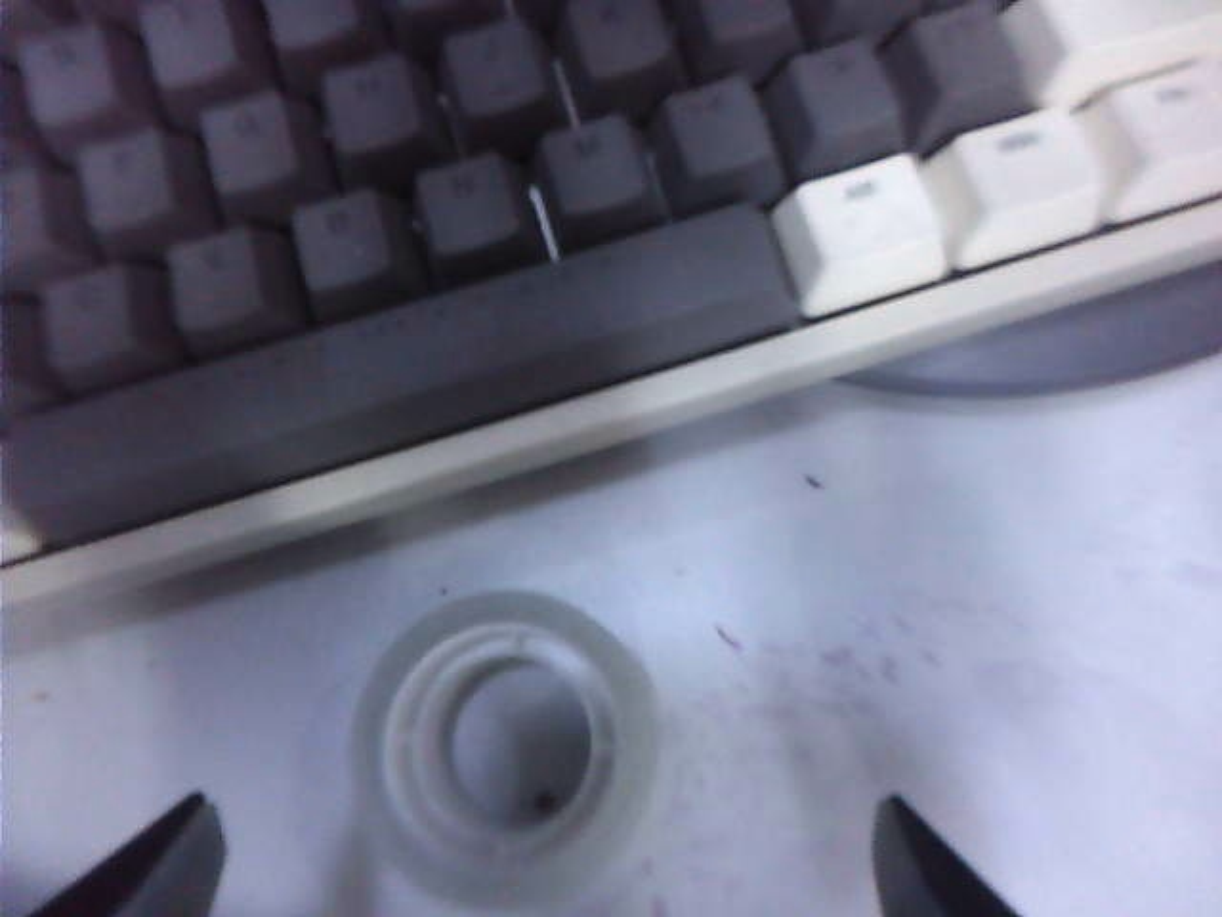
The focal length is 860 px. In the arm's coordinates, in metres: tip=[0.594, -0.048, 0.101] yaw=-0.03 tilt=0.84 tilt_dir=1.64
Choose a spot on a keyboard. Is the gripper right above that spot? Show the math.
Keyboard: at (354, 258)
Spot straight below the gripper: (598, 793)
Offset right in the image ≈ -0.032 m
Offset up in the image ≈ 0.073 m
Image right, in the arm's axes = (cos(yaw), sin(yaw)) = (cos(-0.03), sin(-0.03)) = (1.000, -0.030)
Image up, in the arm's axes = (-sin(yaw), cos(yaw)) = (0.030, 1.000)
Move = offset right * image right + offset up * image up = -0.032 * (1.000, -0.030) + 0.073 * (0.030, 1.000) = (-0.030, 0.074) m
Goal = tip + move = (0.594, -0.048) + (-0.030, 0.074) = (0.564, 0.026) m
Distance to move = sqrt((-0.030)^2 + 0.074^2) = 0.080 m
Lined up (within 0.02 m)? 0.080 >= 0.02, so no
